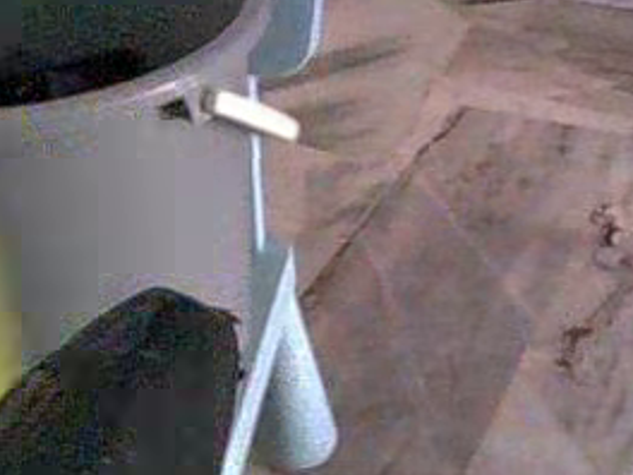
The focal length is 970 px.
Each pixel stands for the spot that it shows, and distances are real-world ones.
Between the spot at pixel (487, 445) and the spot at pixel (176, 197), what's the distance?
~61.7 centimetres

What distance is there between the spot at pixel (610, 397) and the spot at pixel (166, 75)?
~78.4 centimetres

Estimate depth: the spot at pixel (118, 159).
~57.7 centimetres

